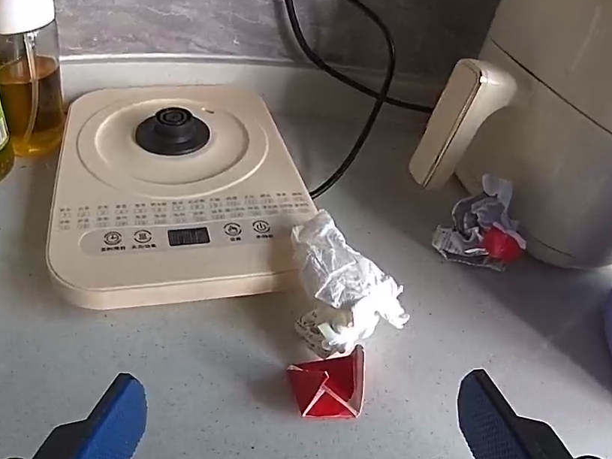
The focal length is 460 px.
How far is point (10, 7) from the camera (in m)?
0.242
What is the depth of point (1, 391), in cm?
19.9
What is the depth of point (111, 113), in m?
0.337
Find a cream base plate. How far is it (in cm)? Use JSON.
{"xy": [143, 230], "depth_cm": 26.0}
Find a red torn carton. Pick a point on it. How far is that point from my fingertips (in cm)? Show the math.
Where the fingertips would meet: pixel (297, 376), depth: about 13.1 cm
Red torn carton: pixel (327, 389), depth: about 23.1 cm
Ahead = object depth - fingertip depth = 23.1 - 13.1 = 10.0 cm
Right of the fingertips: about 1.5 cm
Down from the fingertips: about 3.4 cm
Distance = sqrt(ahead^2 + right^2 + down^2) = sqrt(10.0^2 + 1.5^2 + 3.4^2) = 10.7 cm
